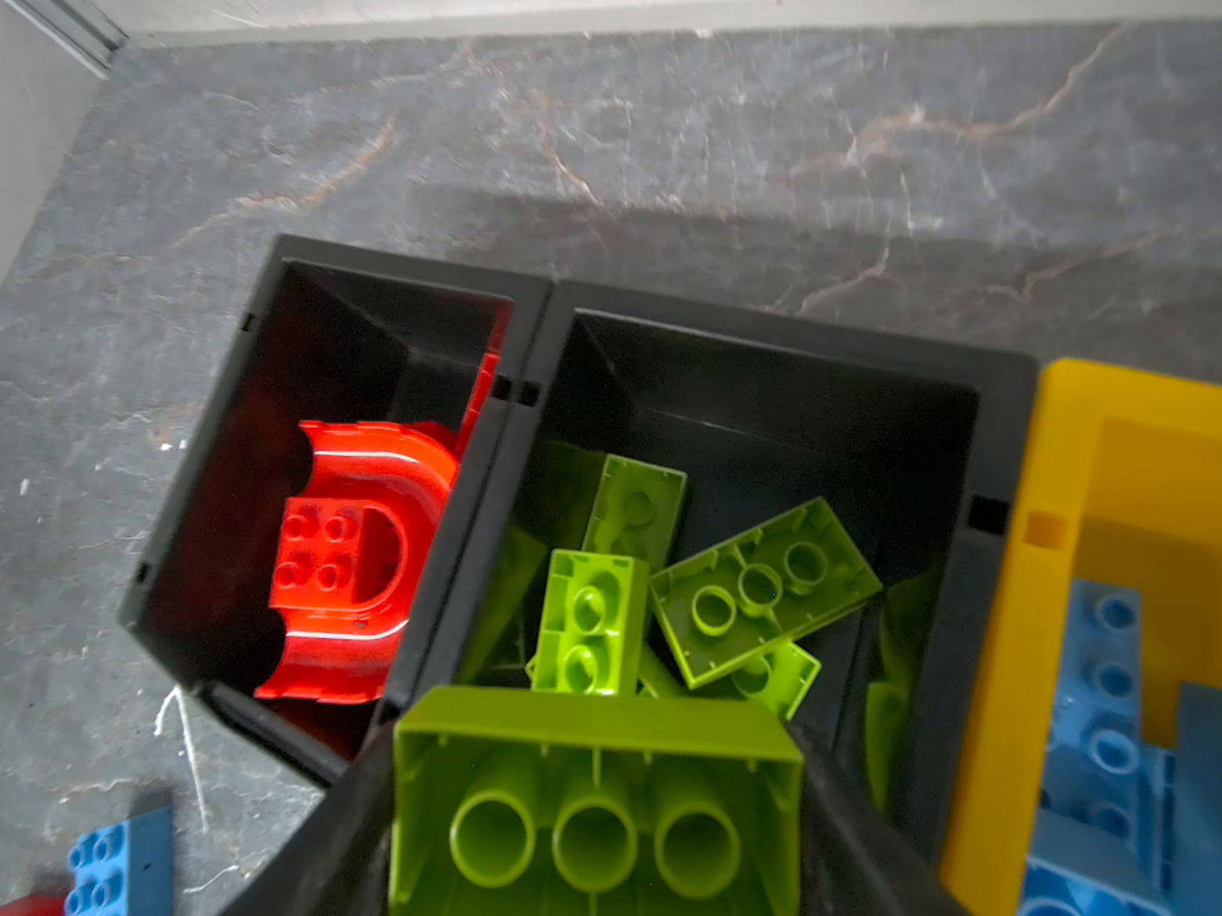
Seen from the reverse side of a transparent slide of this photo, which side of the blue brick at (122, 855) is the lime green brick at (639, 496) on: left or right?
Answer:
left
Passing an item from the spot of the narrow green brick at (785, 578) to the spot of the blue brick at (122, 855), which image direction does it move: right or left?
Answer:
left
